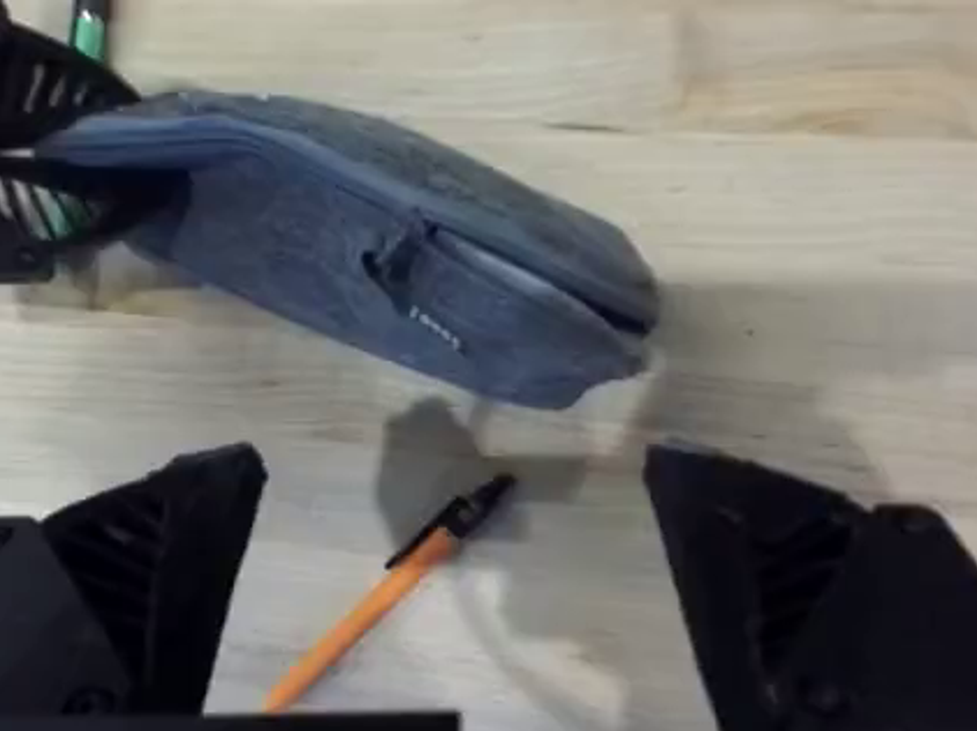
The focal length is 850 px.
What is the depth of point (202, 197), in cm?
30.6
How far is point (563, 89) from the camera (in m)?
0.335
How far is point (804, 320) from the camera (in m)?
0.319
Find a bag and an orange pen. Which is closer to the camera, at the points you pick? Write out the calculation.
Bag: pixel (336, 218), depth ≈ 27.8 cm
Orange pen: pixel (466, 512), depth ≈ 33.9 cm
Comparison: 27.8 < 33.9
Closer: bag
